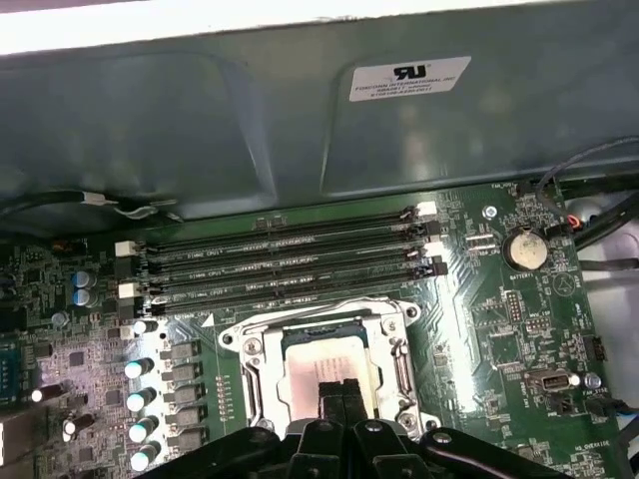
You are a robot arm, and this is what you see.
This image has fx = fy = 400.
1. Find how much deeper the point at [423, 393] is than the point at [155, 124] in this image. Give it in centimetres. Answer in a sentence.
Relative to the point at [155, 124], the point at [423, 393] is further back by 8.4 centimetres.
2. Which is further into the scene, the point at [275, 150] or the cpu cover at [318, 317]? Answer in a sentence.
As for the point at [275, 150] and the cpu cover at [318, 317], the farther away is the cpu cover at [318, 317].
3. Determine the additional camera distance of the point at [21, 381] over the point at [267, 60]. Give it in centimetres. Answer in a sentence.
The depth gap between the point at [267, 60] and the farther point at [21, 381] is 10.1 centimetres.
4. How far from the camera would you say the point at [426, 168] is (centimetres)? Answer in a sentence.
In camera coordinates, the point at [426, 168] has a depth of 18.3 centimetres.
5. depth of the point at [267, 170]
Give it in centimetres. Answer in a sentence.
Looking through the camera, the point at [267, 170] is about 16.1 centimetres away.
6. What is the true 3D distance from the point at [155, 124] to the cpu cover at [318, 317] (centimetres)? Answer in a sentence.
The estimated distance from the cpu cover at [318, 317] to the point at [155, 124] is 12.1 centimetres.
